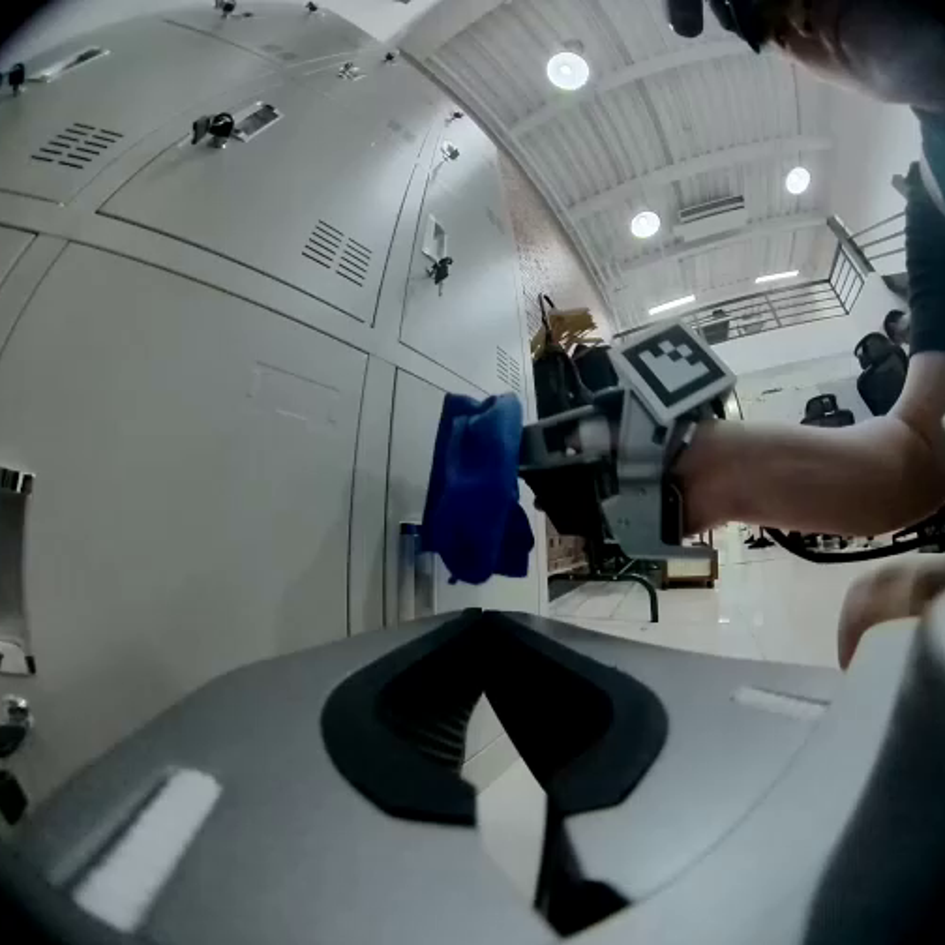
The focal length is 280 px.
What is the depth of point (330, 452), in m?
0.196
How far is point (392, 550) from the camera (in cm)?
22.6
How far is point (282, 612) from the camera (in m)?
0.150
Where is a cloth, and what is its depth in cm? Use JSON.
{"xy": [475, 486], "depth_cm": 18.7}
